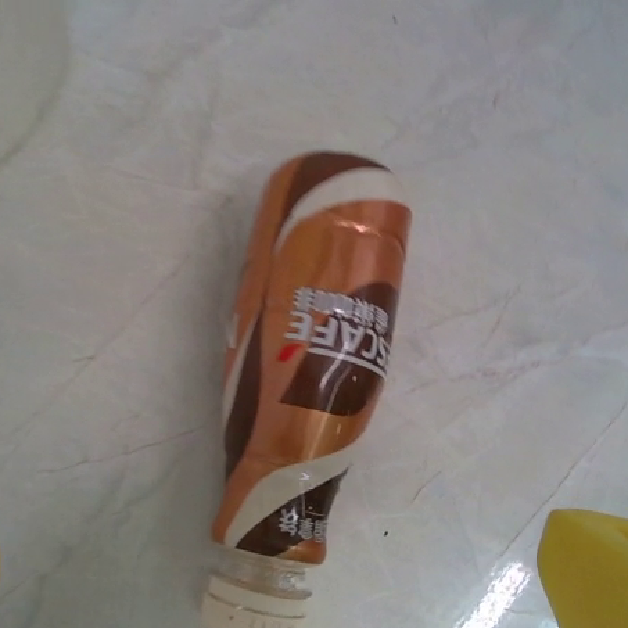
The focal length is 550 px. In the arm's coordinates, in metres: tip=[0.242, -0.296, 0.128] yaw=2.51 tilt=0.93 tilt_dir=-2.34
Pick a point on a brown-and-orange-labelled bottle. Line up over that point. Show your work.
Brown-and-orange-labelled bottle: pixel (315, 312)
Going straight down, the gripper lands at: (215, 569)
Offset right in the picture ~ 0.025 m
Offset up in the picture ~ 0.072 m
Picture right, in the arm's axes = (cos(yaw), sin(yaw)) = (cos(2.51), sin(2.51)) = (-0.807, 0.590)
Picture up, in the arm's axes = (-sin(yaw), cos(yaw)) = (-0.590, -0.807)
Move = offset right * picture right + offset up * picture up = 0.025 * (-0.807, 0.590) + 0.072 * (-0.590, -0.807) = (-0.063, -0.043) m
Target = tip + move = (0.242, -0.296) + (-0.063, -0.043) = (0.179, -0.339) m
Distance to move = sqrt((-0.063)**2 + (-0.043)**2) = 0.076 m
Lined up to begin with (within 0.02 m)? 0.076 >= 0.02, so no
